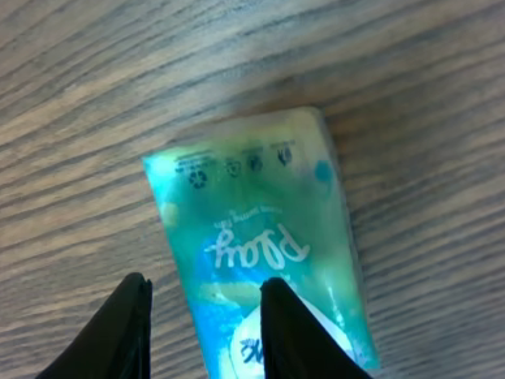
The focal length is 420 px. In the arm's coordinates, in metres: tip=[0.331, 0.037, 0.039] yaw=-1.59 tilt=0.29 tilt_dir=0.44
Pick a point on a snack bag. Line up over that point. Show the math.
Snack bag: at (245, 184)
Spot straight below the gripper: (222, 273)
Gap right in the picture ≈ 0.006 m
Gap up in the picture ≈ 0.022 m
Picture right, in the arm's axes = (cos(yaw), sin(yaw)) = (cos(-1.59), sin(-1.59)) = (-0.019, -1.000)
Picture up, in the arm's axes = (-sin(yaw), cos(yaw)) = (1.000, -0.019)
Move = gap right × picture right + gap up × picture up = 0.006 × (-0.019, -1.000) + 0.022 × (1.000, -0.019) = (0.022, -0.006) m
New position = tip + move = (0.331, 0.037) + (0.022, -0.006) = (0.353, 0.031) m
Length of the move = √(0.022² + (-0.006)²) = 0.023 m
Lined up before the move (within 0.02 m)? 0.023 ≥ 0.02, so no
